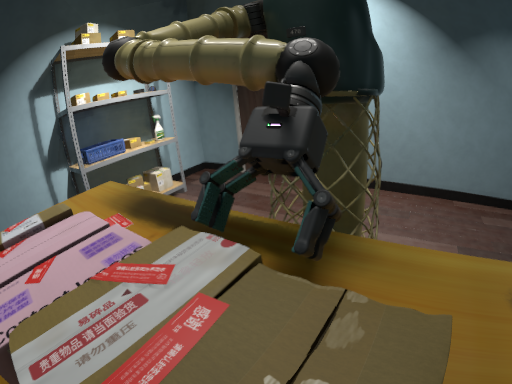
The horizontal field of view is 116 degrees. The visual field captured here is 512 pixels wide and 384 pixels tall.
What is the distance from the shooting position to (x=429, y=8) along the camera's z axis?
4.615 feet

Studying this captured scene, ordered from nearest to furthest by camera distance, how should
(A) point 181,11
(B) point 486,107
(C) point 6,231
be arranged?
1. (C) point 6,231
2. (B) point 486,107
3. (A) point 181,11

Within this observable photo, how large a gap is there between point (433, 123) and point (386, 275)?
220.8 cm

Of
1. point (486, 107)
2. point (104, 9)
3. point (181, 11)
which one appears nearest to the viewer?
point (486, 107)

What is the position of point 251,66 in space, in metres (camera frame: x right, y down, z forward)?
(-0.006, -0.164, 0.304)

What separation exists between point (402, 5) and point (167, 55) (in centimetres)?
232.1

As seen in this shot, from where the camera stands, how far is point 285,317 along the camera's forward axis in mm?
121

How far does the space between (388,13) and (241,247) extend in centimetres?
247.1

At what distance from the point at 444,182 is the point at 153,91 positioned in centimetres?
291.4

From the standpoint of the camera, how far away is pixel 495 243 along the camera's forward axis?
122.7 centimetres

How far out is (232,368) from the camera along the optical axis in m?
0.095

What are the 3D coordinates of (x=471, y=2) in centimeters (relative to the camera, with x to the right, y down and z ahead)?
(183.6, -161.5, 114.7)

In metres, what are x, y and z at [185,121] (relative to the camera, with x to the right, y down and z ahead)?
(-0.915, -0.915, 3.119)

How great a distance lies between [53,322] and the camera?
4.60 inches

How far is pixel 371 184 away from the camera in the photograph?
2.349 metres

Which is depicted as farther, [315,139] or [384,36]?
[384,36]

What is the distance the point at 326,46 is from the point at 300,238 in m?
0.233

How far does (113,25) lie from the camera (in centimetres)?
197.4

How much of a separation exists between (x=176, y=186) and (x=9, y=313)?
2610 millimetres

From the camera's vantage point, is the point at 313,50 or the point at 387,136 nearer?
the point at 313,50

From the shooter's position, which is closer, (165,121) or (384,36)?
(384,36)

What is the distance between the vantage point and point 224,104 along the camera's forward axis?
2981 millimetres

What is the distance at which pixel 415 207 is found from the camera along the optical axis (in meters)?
1.900
